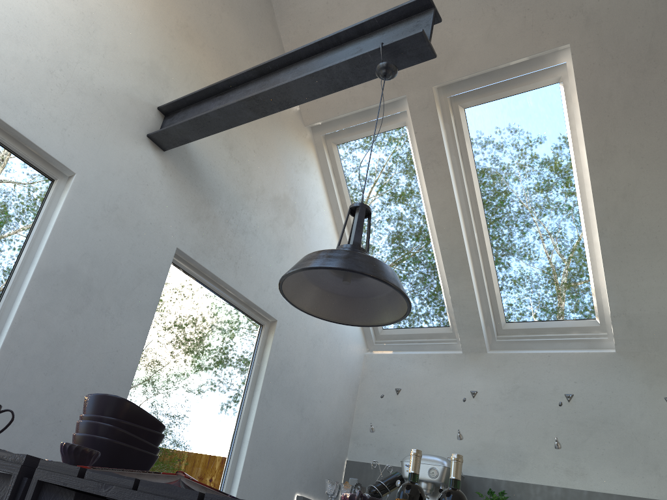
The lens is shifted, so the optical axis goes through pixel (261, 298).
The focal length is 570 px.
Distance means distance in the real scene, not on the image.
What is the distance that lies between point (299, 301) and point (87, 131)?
151cm

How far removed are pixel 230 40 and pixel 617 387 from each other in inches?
128

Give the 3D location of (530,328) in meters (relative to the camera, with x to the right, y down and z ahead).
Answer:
(1.88, 0.21, 4.01)

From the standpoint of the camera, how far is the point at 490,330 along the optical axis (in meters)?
4.12

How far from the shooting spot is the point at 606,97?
124 inches

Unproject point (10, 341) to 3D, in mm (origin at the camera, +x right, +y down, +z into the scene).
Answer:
(-1070, 181, 2405)

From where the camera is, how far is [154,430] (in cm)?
148

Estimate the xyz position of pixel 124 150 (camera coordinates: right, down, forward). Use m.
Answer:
(-0.71, -0.77, 2.95)

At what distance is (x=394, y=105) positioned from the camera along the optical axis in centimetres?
394

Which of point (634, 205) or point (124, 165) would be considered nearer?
point (124, 165)

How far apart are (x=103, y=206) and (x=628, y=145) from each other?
2884 mm

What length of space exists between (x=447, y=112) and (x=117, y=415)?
321cm

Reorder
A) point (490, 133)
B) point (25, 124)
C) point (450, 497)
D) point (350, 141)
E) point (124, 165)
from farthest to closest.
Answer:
point (350, 141) → point (490, 133) → point (124, 165) → point (25, 124) → point (450, 497)

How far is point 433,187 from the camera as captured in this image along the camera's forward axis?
3898 millimetres

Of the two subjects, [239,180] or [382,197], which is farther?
[382,197]

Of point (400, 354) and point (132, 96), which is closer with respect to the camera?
point (132, 96)

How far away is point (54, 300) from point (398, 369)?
9.25ft

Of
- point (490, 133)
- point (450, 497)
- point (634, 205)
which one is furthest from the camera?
point (490, 133)

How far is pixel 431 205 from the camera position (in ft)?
13.0

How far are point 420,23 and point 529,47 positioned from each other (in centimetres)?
146

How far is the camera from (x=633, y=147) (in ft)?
10.4

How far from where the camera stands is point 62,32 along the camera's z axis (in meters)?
2.72

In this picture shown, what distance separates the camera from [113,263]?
284 cm
